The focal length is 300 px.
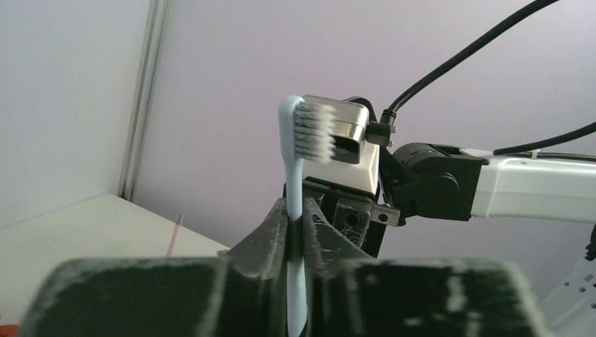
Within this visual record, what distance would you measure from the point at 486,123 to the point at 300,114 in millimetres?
615

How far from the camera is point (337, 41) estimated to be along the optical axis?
0.616m

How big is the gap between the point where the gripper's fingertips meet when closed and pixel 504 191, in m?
0.211

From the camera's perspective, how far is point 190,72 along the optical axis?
695 millimetres

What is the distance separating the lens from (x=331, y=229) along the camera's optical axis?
0.101 meters

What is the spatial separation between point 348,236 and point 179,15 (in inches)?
27.16

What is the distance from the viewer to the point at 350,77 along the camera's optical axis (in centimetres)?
62.5

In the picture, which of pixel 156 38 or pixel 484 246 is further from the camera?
pixel 156 38

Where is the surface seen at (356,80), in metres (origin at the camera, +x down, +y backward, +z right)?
(-0.184, -0.623, 0.118)

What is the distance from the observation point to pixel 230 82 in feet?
2.233

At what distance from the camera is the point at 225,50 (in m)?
0.668

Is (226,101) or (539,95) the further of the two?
(226,101)

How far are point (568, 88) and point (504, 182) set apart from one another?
45.3 cm

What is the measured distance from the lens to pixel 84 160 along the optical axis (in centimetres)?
64.3

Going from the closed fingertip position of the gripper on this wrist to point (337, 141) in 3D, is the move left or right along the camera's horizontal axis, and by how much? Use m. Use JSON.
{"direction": "right", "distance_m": 0.023}

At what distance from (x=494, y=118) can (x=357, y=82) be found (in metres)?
0.274

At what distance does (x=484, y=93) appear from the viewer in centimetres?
57.5

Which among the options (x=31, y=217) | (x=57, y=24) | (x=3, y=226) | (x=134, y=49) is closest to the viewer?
(x=57, y=24)

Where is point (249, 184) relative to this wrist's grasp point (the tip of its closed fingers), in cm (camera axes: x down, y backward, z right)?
(1.9, -57.3, -11.7)

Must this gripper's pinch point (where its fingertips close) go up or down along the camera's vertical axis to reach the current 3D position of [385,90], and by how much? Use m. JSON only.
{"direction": "up", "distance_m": 0.180}

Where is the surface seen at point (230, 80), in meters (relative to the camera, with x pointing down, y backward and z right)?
(-0.201, -0.680, -0.157)

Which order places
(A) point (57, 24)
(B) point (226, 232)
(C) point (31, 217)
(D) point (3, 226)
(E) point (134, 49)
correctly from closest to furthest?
1. (A) point (57, 24)
2. (D) point (3, 226)
3. (C) point (31, 217)
4. (E) point (134, 49)
5. (B) point (226, 232)

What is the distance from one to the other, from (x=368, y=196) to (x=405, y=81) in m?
0.478

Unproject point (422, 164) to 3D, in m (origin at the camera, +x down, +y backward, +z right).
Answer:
(-0.004, -0.254, 0.104)

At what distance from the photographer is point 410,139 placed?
621 millimetres

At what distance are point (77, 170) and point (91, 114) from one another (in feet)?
0.408

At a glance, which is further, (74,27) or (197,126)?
(197,126)
